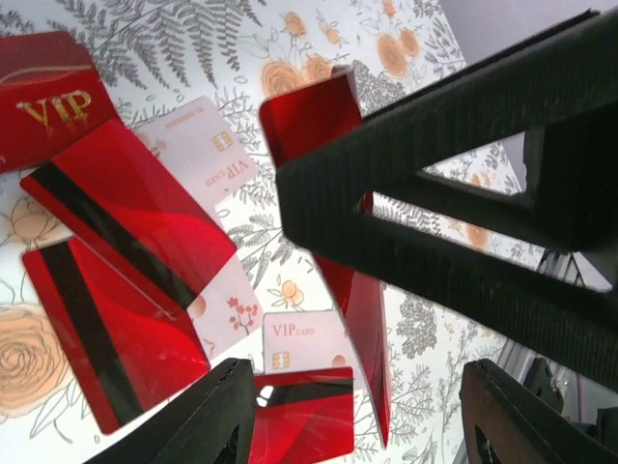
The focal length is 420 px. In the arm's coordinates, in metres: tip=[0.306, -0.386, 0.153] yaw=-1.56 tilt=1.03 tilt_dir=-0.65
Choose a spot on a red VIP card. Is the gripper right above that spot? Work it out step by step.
Red VIP card: pixel (132, 350)
Where the gripper would land: (360, 382)
Offset right in the picture ≈ -0.006 m
Offset up in the picture ≈ 0.009 m
Picture right, in the arm's axes = (cos(yaw), sin(yaw)) = (cos(-1.56), sin(-1.56)) = (0.011, -1.000)
Picture up, in the arm's axes = (-sin(yaw), cos(yaw)) = (1.000, 0.011)
Move = offset right × picture right + offset up × picture up = -0.006 × (0.011, -1.000) + 0.009 × (1.000, 0.011) = (0.009, 0.006) m
New position = tip + move = (0.306, -0.386) + (0.009, 0.006) = (0.315, -0.380) m
Distance to move = √(0.009² + 0.006²) = 0.011 m
Lined up (within 0.02 m)? 0.011 < 0.02, so yes
